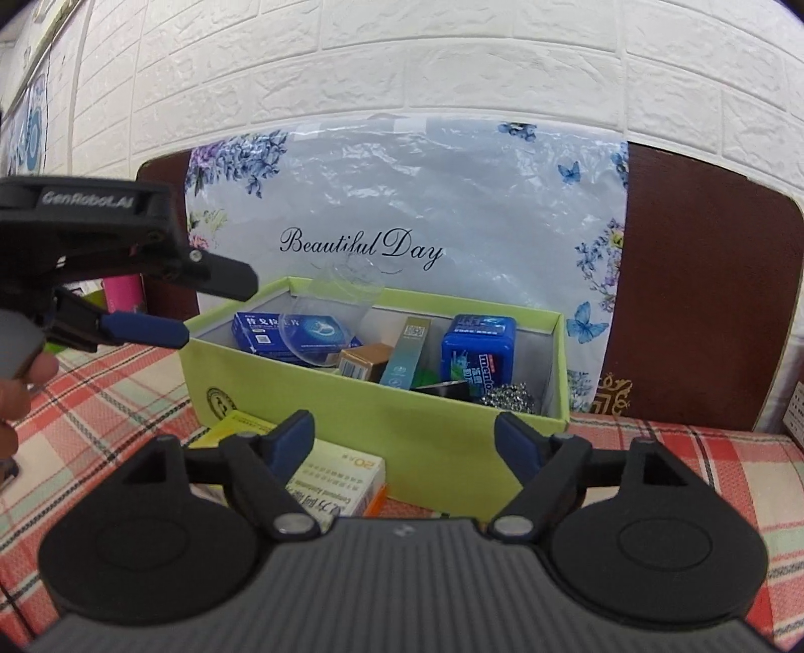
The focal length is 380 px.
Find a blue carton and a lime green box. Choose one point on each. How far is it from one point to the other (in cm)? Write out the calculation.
Blue carton: pixel (478, 343), depth: about 32.7 cm
Lime green box: pixel (433, 443), depth: about 23.8 cm
Difference in the image plane: about 7.8 cm
Depth difference = 32.7 - 23.8 = 8.9 cm
Total distance = sqrt(difference in the image plane^2 + depth difference^2) = sqrt(7.8^2 + 8.9^2) = 11.8 cm
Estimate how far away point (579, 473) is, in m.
0.077
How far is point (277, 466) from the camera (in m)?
0.097
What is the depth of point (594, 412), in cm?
39.3
